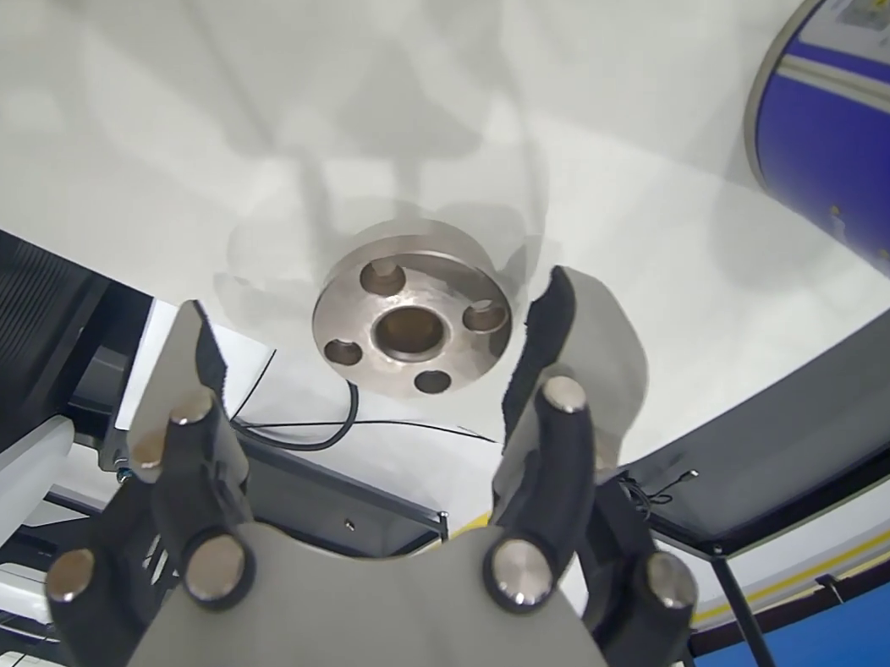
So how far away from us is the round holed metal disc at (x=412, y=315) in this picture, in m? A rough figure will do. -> 0.12 meters
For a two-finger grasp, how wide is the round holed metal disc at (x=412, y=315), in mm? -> 56 millimeters
